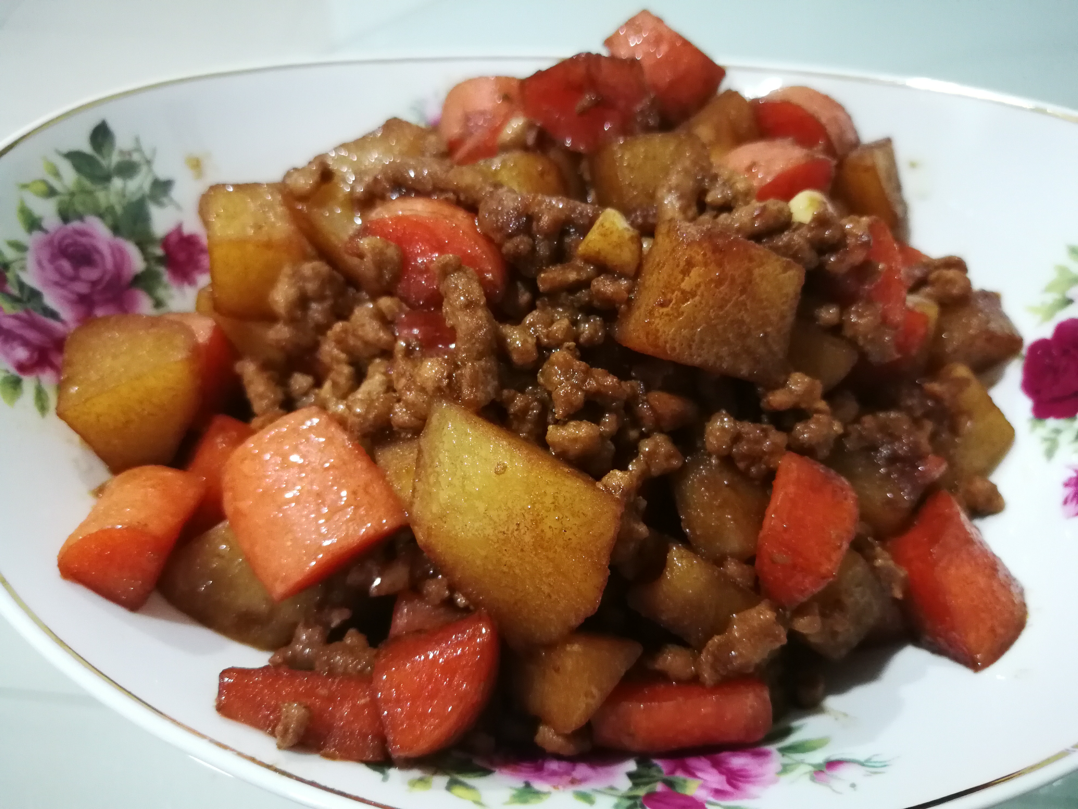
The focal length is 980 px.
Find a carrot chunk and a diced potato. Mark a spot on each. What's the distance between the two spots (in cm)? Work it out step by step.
Carrot chunk: at (305, 501), depth ~ 16.5 cm
Diced potato: at (511, 525), depth ~ 15.1 cm
Offset across the image ~ 3.5 cm
Depth offset = 16.5 - 15.1 = 1.4 cm
Distance = sqrt(offset across the image**2 + depth offset**2) = sqrt(3.5**2 + 1.4**2) = 3.8 cm
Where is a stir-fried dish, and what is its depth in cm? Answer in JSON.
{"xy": [555, 420], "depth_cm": 16.6}
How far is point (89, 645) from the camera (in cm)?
15.4
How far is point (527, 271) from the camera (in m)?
0.178
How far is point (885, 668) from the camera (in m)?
0.172
